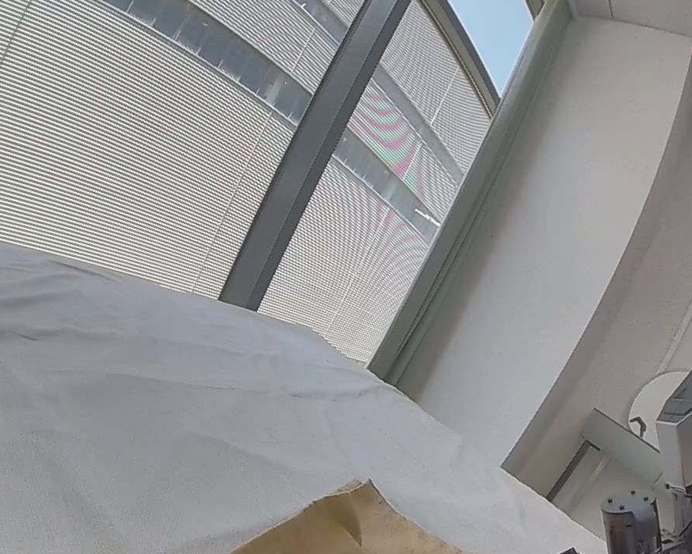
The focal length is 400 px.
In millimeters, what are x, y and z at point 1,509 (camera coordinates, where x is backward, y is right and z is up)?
(-178, -234, -145)

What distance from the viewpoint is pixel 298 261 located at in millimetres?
1679

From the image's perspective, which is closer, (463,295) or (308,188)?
(308,188)

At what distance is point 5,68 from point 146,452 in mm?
1065

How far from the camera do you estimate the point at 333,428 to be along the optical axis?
2.263 feet

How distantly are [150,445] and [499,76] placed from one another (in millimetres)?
2689

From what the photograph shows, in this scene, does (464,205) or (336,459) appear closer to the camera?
(336,459)

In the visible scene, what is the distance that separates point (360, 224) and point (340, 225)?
0.393ft

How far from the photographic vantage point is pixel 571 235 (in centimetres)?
204.6

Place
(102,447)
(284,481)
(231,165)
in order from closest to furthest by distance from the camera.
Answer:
(102,447)
(284,481)
(231,165)

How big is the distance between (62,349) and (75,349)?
2.0 cm

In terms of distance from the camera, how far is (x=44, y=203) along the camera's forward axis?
3.170 ft

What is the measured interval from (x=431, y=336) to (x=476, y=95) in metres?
1.37

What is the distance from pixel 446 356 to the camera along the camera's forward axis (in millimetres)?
2171

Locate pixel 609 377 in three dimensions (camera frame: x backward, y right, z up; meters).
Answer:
(-2.241, 1.613, -0.502)

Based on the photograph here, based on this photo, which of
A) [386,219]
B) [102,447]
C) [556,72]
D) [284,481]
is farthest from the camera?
[556,72]

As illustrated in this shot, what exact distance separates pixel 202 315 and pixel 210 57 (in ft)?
2.78

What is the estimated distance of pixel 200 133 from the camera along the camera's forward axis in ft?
4.28

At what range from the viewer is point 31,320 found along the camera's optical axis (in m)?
0.48

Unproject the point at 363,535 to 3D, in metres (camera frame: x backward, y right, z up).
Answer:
(-0.388, 0.029, -0.280)

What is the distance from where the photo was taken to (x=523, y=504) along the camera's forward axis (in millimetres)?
823

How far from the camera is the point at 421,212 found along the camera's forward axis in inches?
83.95

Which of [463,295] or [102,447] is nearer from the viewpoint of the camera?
[102,447]
